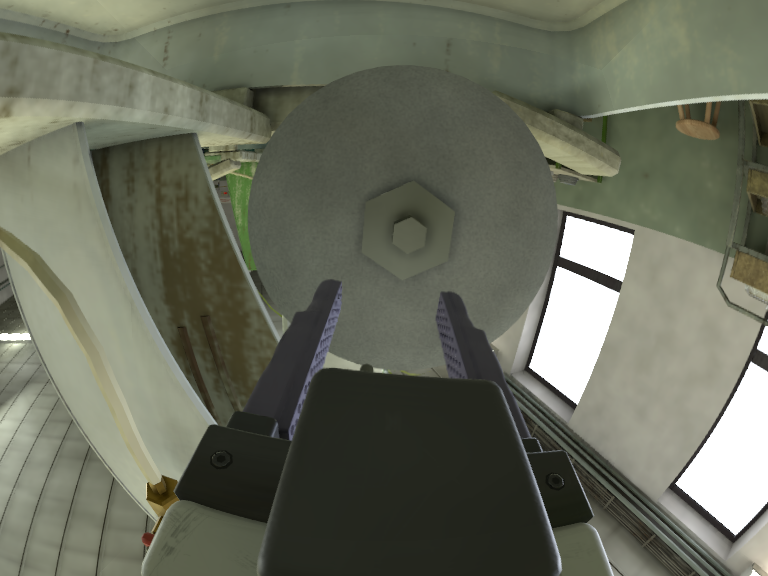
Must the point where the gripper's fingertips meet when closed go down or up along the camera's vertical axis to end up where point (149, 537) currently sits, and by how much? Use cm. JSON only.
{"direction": "down", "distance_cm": 16.4}

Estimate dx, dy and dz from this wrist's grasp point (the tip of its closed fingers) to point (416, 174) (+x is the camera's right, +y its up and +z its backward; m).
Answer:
(0.019, 0.083, -0.038)

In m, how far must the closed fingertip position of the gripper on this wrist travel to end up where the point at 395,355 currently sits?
0.098

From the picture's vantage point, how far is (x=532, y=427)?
8.420 feet

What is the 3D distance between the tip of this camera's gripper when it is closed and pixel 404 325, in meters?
0.081

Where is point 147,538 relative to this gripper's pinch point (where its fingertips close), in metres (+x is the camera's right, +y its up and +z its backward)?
(-0.164, -0.164, 0.040)

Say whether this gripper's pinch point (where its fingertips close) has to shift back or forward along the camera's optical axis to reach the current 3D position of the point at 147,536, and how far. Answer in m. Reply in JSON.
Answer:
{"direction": "back", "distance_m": 0.038}

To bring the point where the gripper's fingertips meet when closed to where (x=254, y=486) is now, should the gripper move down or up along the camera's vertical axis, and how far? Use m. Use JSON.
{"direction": "down", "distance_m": 0.029}

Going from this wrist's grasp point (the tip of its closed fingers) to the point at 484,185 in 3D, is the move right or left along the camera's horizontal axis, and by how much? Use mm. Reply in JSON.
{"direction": "right", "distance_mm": 66}

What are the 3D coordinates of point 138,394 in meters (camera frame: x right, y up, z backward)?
(-0.190, -0.082, -0.190)

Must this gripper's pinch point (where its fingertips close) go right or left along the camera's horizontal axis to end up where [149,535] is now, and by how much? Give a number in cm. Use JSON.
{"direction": "left", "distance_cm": 16.4}

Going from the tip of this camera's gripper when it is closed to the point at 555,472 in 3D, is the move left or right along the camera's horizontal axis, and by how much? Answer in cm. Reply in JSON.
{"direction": "right", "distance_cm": 3.3}

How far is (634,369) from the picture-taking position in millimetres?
1822

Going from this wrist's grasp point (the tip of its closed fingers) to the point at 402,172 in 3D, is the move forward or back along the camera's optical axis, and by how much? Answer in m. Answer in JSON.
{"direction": "forward", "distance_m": 0.038}

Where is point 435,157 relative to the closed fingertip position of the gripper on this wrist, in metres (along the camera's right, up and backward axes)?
(0.031, 0.094, -0.034)

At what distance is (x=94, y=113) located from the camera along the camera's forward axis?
12.2 cm

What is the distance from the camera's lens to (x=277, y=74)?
0.373m
